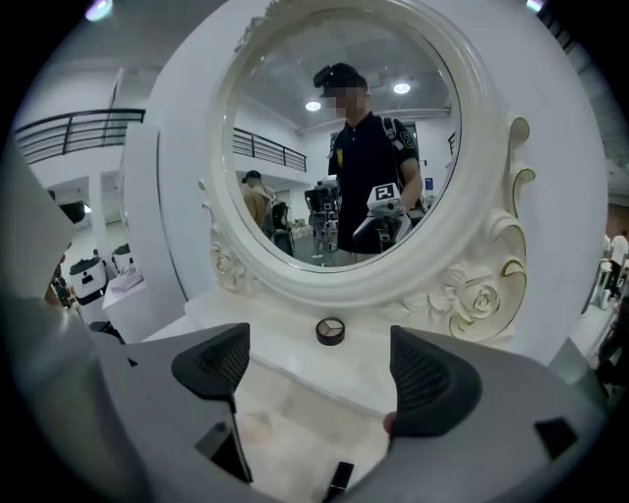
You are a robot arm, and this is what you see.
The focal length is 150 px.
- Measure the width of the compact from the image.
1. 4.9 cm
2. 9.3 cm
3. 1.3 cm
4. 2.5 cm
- 1.
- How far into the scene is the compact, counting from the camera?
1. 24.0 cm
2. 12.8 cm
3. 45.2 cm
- 1.
